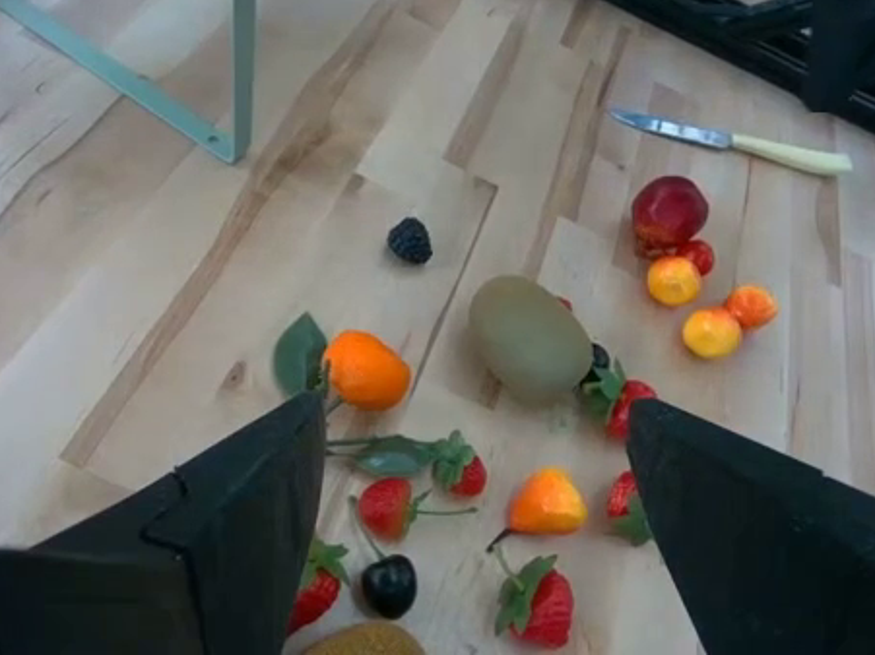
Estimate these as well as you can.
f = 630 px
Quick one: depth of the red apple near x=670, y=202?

40.2 centimetres.

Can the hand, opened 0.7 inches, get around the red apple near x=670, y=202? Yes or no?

No.

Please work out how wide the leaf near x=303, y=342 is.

3.2 centimetres.

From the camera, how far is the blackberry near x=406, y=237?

35.7 centimetres.

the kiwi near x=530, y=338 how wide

7.1 centimetres.

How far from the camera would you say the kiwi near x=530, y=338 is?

31.8 centimetres.

